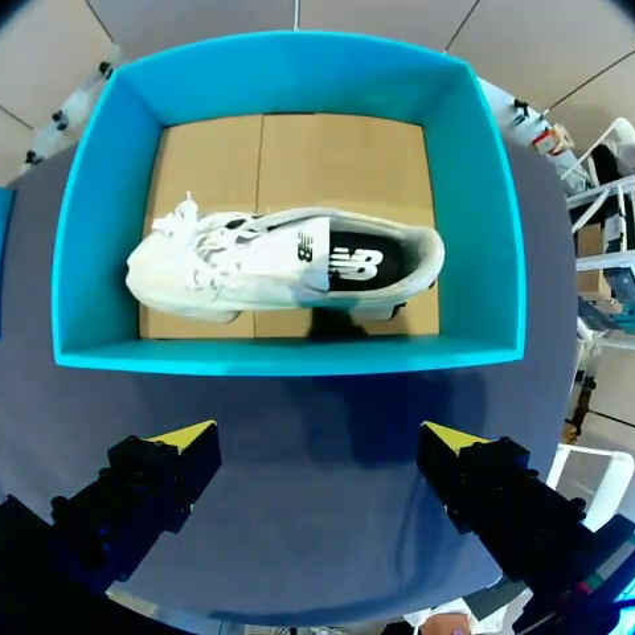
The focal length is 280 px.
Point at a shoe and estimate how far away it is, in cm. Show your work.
Position in the image: (212, 267)
Opposite edges: (280, 309), (291, 209)
Apparent size = √((291 − 280)² + (309 − 209)²) = 101 px
Physical size ≈ 7.3 cm
Depth = focal length × physical size / apparent size = 280 × 7.3 / 101 = 20.2 cm
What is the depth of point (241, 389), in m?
0.297
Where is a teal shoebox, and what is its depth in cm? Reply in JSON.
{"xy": [458, 125], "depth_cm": 21.2}
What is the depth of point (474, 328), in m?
0.238
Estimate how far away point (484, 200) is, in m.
0.204
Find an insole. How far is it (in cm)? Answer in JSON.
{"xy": [364, 263], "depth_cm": 24.9}
